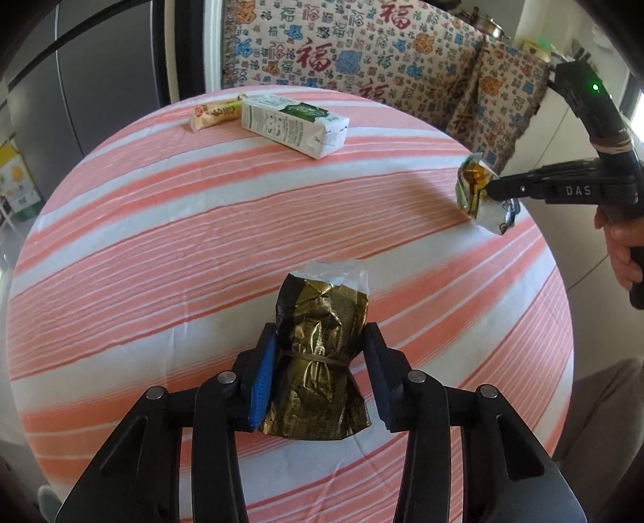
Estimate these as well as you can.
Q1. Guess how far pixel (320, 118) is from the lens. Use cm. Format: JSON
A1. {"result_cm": 21.2}

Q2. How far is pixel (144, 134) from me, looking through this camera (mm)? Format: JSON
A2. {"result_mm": 237}

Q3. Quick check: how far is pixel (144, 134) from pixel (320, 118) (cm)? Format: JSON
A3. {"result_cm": 23.3}

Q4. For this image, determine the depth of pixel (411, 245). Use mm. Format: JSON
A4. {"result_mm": 184}

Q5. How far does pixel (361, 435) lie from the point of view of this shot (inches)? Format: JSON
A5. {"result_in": 4.2}

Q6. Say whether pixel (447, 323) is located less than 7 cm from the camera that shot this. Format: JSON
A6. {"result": false}

